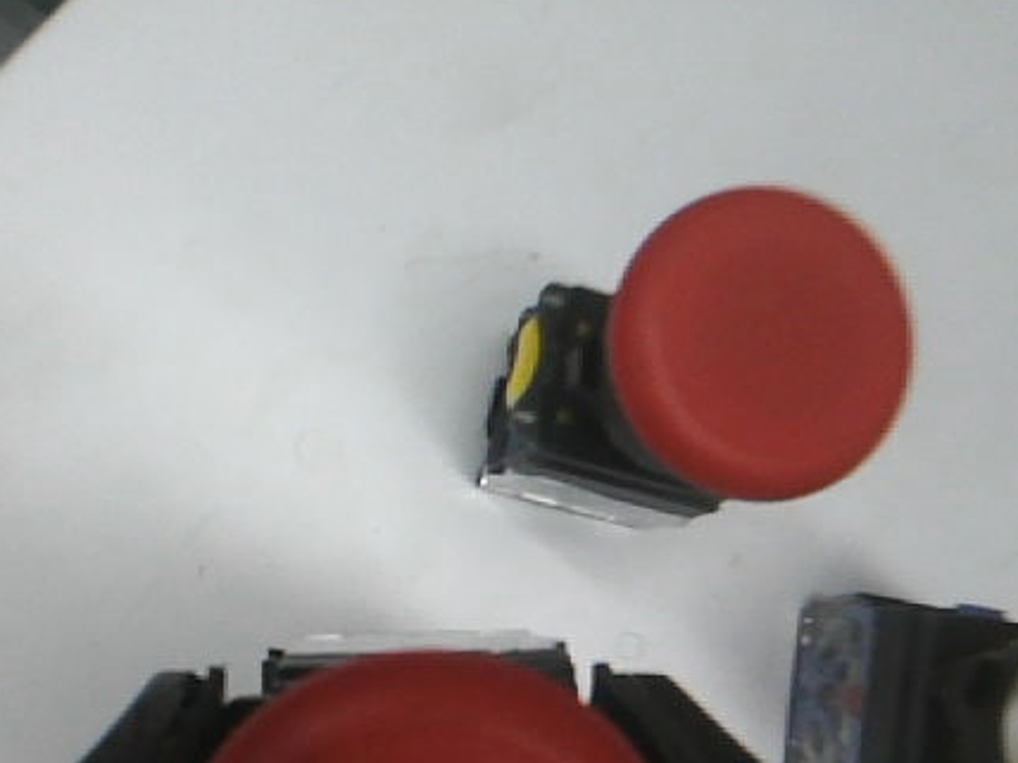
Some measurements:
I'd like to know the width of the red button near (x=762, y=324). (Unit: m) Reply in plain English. From the image, the width of the red button near (x=762, y=324) is estimated at 0.037 m.
